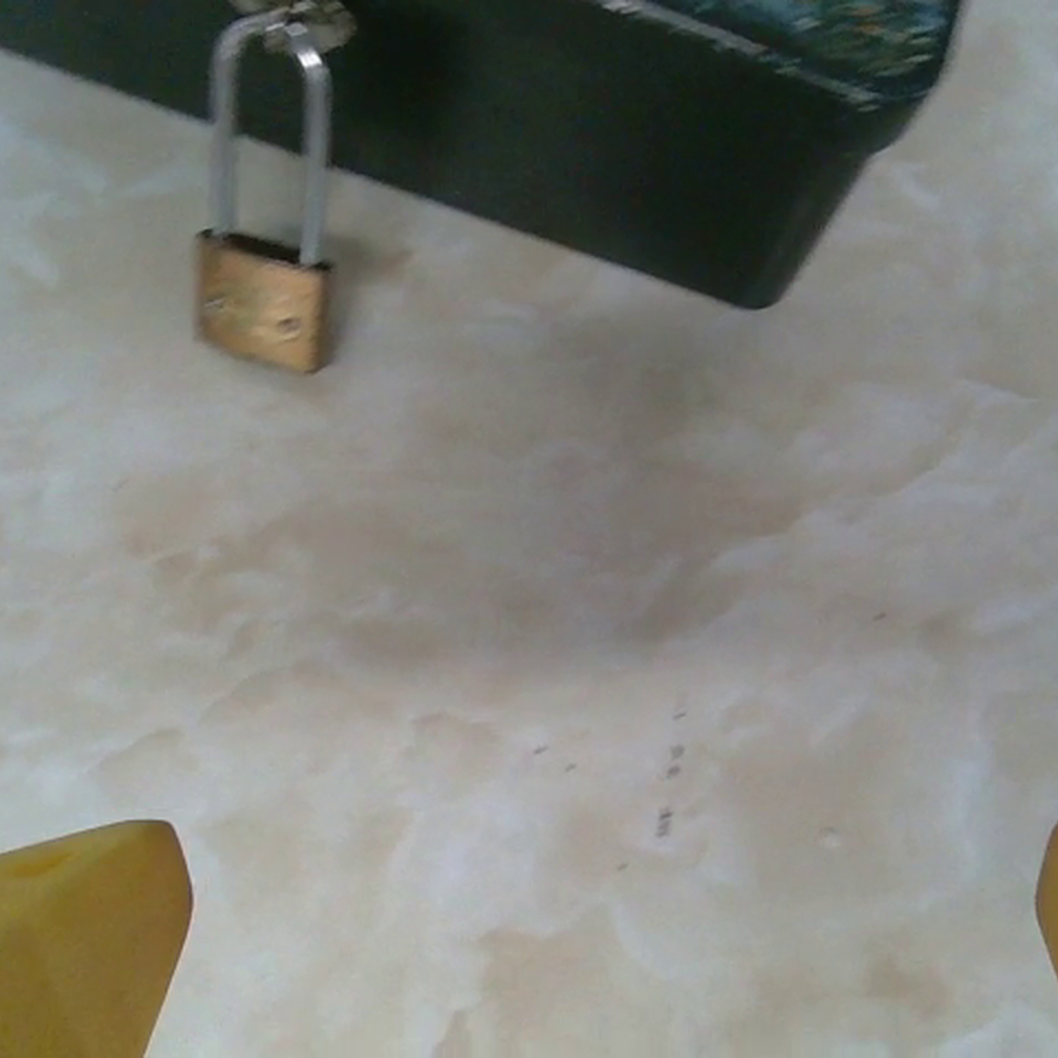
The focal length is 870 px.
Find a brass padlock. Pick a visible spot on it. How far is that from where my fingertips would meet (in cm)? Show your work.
Where the fingertips would meet: pixel (616, 865), depth ≈ 9.3 cm
Brass padlock: pixel (265, 292), depth ≈ 19.4 cm
Forward = object depth - fingertip depth = 19.4 - 9.3 = 10.1 cm
Right of the fingertips ≈ -7.8 cm
Down from the fingertips ≈ -9.1 cm
Distance = √(forward² + right² + down²) = √(10.1² + (-7.8)² + (-9.1)²) = 15.7 cm
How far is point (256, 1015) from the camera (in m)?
0.18
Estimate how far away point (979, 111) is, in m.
0.25
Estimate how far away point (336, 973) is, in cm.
18.7
